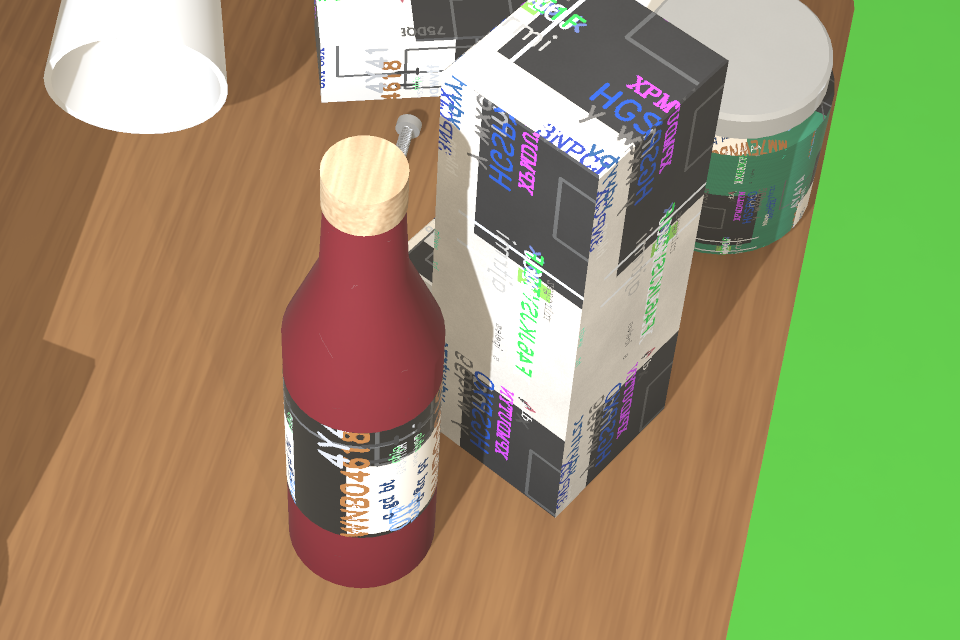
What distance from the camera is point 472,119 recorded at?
87.7cm

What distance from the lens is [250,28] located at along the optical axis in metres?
1.18

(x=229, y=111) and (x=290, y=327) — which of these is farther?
(x=229, y=111)

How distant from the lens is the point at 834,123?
210.3 centimetres

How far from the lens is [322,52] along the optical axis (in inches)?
44.23

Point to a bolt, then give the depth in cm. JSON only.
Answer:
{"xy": [407, 131], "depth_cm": 113.4}

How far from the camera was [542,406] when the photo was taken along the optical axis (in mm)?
974

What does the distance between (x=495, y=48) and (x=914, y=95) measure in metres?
1.30

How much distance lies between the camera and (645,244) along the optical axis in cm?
92.1

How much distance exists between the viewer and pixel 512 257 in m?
0.92

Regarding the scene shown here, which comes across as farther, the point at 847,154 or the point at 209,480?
the point at 847,154

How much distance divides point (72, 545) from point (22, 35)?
27.9 cm

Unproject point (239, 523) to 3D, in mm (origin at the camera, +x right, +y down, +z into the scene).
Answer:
(-98, 83, 1020)

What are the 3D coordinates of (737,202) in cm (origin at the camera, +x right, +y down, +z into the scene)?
(11.1, -5.1, 107.4)

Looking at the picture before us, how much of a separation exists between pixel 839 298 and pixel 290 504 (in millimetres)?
1074

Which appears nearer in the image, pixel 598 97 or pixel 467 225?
pixel 598 97

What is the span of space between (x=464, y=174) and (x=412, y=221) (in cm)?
21.2

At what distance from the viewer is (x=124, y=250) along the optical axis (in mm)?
1098
